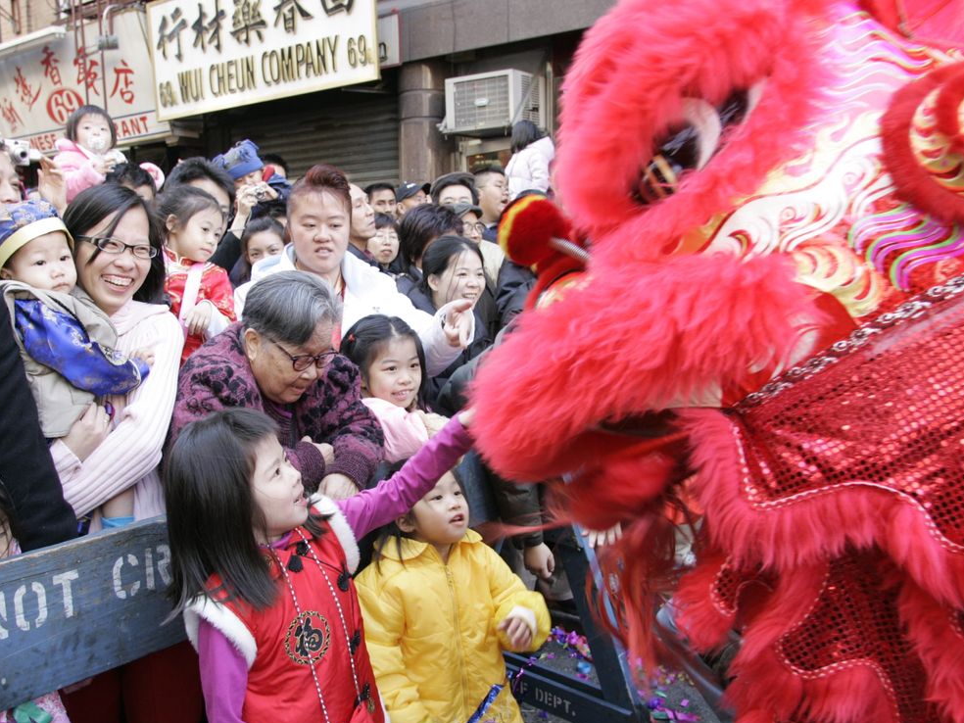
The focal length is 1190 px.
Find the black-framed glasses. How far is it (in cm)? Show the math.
Position in the image: (119, 246)
Endpoints: (76, 237), (157, 254)
Size in the image = √((157 − 76)² + (254 − 237)²) = 83 px
Physical size ≈ 14.8 cm
Distance from the camera = focal length × physical size / size in the image = 1190 × 14.8 / 83 = 212.2 cm
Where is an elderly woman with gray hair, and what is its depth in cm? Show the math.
Position in the image: (288, 382)
Endpoints: (241, 321), (365, 483)
Size in the image = √((365 − 241)² + (483 − 321)²) = 204 px
Physical size ≈ 35.6 cm
Distance from the camera = focal length × physical size / size in the image = 1190 × 35.6 / 204 = 207.7 cm
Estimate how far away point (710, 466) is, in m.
1.32
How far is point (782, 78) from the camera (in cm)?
133.7
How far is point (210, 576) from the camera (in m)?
1.77
